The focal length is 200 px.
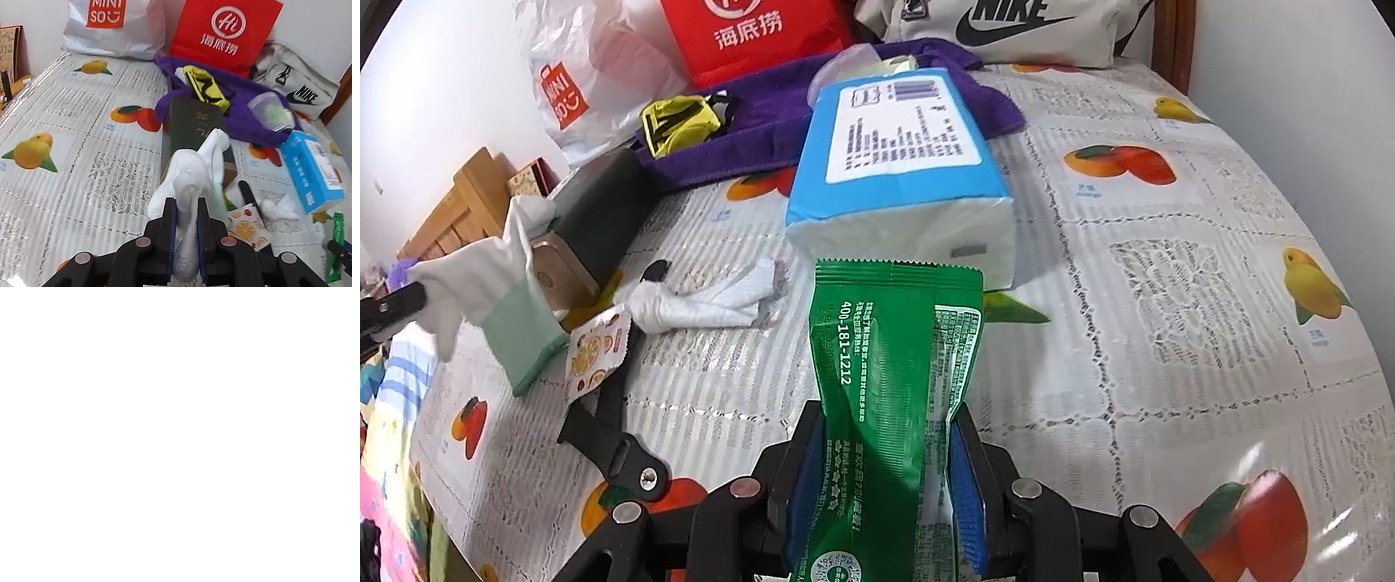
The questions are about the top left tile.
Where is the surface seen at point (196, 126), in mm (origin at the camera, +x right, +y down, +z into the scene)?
(26, -21, 240)

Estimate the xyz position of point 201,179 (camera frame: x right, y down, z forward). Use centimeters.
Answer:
(1.8, 2.6, 14.0)

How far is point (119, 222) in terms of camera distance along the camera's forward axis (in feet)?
0.631

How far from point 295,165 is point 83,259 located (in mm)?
372

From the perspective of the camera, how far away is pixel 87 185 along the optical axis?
21.0 centimetres

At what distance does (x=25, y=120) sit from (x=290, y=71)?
2.105 ft

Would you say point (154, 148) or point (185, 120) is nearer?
point (185, 120)

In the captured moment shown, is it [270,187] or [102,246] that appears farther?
[270,187]

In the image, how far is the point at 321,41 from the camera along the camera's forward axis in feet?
1.646

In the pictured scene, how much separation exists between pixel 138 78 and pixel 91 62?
124 millimetres

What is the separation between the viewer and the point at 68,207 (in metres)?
0.185

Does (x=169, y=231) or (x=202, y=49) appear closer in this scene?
(x=169, y=231)

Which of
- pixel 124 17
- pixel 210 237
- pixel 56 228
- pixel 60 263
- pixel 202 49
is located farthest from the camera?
pixel 202 49

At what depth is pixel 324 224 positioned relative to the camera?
0.271 m

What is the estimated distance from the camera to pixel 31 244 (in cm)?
14.1

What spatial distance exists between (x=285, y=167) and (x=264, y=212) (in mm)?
138

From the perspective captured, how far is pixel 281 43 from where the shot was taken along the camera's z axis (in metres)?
0.448

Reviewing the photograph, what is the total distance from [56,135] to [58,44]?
0.493 metres

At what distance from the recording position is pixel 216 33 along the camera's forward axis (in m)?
0.428

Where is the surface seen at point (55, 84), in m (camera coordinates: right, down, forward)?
(-0.229, -0.114, 0.310)

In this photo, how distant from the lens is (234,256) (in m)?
0.063

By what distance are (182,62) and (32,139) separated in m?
0.352

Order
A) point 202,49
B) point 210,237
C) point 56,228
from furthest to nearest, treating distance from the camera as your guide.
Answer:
point 202,49
point 56,228
point 210,237
